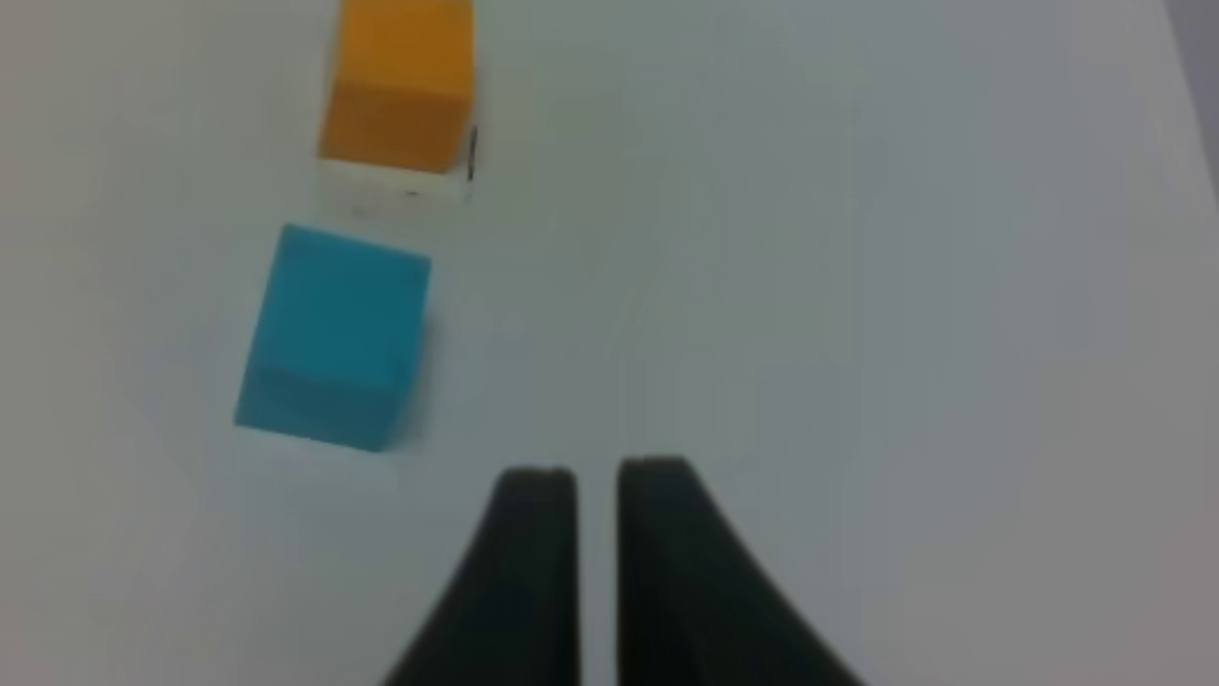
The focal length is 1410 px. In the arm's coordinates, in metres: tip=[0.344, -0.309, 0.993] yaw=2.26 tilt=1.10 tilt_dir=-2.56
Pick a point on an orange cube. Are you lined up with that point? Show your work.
Orange cube: at (402, 73)
Going straight down, the gripper lands: below the picture
Gap right in the picture ≈ 0.008 m
Gap up in the picture ≈ 0.230 m
Picture right, in the arm's axes = (cos(yaw), sin(yaw)) = (cos(2.26), sin(2.26)) = (-0.636, 0.772)
Picture up, in the arm's axes = (-sin(yaw), cos(yaw)) = (-0.772, -0.636)
Move = gap right × picture right + gap up × picture up = 0.008 × (-0.636, 0.772) + 0.230 × (-0.772, -0.636) = (-0.183, -0.140) m
New position = tip + move = (0.344, -0.309) + (-0.183, -0.140) = (0.161, -0.449) m
Distance to move = √((-0.183)² + (-0.140)²) = 0.230 m
Lined up (within 0.02 m)? 0.230 ≥ 0.02, so no
